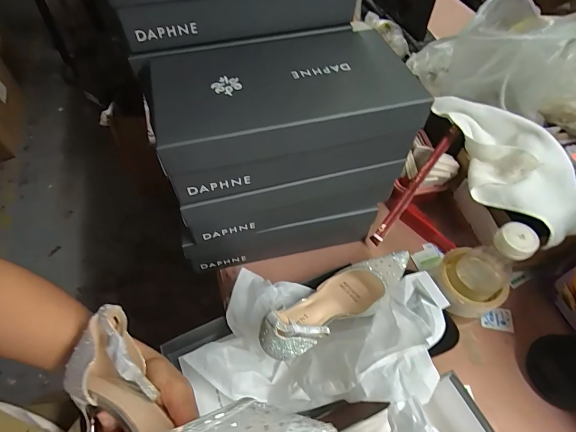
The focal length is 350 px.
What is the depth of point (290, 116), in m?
0.405
